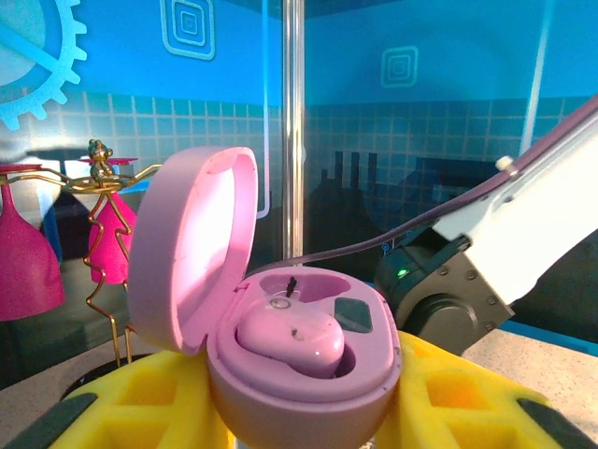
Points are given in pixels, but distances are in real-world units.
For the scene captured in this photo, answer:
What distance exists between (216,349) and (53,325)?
60.5 centimetres

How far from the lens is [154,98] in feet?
2.048

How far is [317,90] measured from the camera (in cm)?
85.7

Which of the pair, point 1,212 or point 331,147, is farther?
point 331,147

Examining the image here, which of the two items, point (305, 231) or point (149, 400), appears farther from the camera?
point (305, 231)

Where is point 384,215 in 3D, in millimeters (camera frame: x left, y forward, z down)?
(-193, 822, -19)

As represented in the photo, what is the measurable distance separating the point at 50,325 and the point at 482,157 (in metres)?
0.782

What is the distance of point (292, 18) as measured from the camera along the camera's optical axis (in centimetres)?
82.1

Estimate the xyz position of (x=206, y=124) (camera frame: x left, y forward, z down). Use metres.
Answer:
(0.183, 0.715, -0.195)

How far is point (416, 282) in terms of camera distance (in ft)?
0.725

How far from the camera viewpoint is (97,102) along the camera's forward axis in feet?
1.814

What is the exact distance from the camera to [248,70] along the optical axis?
30.63 inches

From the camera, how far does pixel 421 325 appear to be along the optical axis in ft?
0.689

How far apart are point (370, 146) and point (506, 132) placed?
10.55 inches

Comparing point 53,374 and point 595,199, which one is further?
point 53,374

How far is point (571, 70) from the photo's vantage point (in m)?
0.579

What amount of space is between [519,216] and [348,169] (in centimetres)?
65.1
